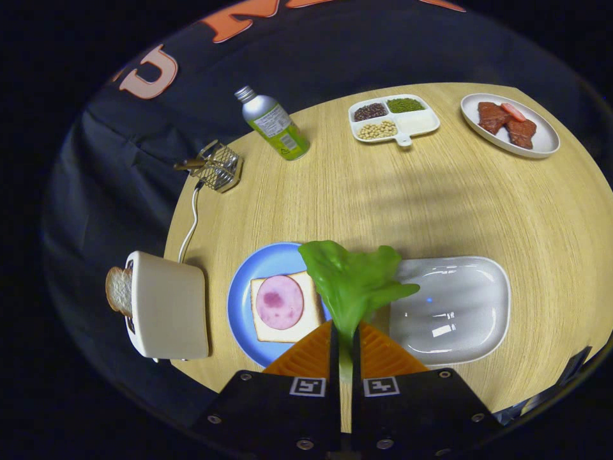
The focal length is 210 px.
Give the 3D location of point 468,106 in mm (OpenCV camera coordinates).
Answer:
(279, -276, 232)

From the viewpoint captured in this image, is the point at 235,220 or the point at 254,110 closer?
the point at 254,110

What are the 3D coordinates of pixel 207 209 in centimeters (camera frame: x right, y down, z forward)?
(-25.8, -6.0, 50.0)

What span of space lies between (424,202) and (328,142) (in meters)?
0.237

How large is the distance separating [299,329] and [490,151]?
0.407m

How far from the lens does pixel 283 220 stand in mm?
352

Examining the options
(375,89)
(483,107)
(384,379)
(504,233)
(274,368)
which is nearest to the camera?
(384,379)

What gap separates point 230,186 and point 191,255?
0.700ft

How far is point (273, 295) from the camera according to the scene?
267 millimetres

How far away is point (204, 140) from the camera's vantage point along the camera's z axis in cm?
79.5

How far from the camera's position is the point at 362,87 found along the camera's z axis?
0.425 m

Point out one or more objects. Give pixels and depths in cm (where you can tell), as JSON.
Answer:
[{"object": "blue plate", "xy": [241, 300], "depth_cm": 31.0}, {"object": "leafy greens", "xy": [354, 281]}, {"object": "table", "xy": [506, 204], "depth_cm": 17.8}, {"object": "round ham slice", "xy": [280, 301], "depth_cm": 25.9}]

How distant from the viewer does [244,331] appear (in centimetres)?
28.4

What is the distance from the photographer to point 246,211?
1.356 feet

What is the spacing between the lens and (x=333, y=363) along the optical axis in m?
0.084

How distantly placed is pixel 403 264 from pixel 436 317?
0.270 feet

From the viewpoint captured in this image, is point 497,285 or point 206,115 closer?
point 497,285

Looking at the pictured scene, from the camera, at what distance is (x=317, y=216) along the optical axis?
32.1 centimetres
